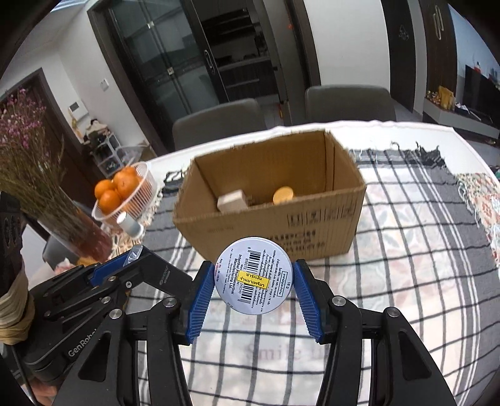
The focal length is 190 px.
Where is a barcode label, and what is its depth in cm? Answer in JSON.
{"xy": [254, 258], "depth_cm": 11.1}
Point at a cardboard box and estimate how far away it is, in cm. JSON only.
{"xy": [316, 224], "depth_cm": 22.0}
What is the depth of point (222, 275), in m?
0.111
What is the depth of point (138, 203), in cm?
48.8
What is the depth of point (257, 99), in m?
2.830
